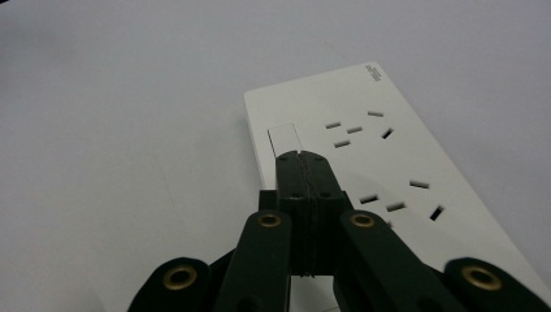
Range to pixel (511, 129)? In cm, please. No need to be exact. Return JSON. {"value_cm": 16}
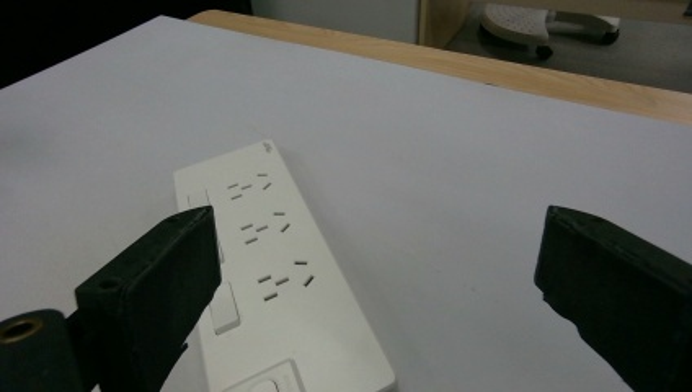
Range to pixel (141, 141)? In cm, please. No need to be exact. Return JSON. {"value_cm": 36}
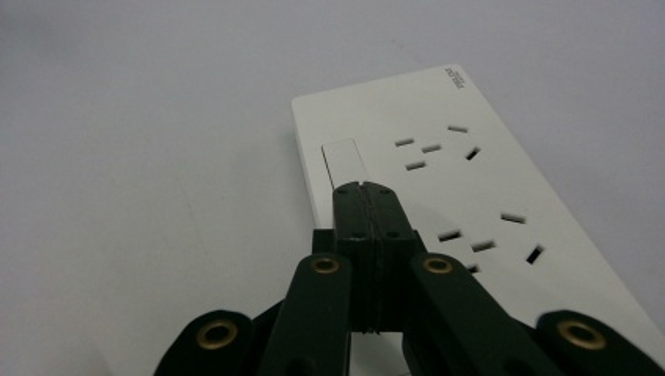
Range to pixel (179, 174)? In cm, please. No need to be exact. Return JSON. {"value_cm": 17}
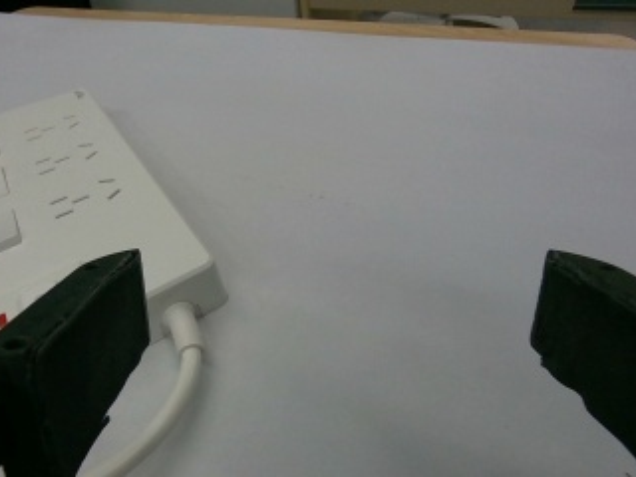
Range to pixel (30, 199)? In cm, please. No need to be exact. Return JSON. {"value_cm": 20}
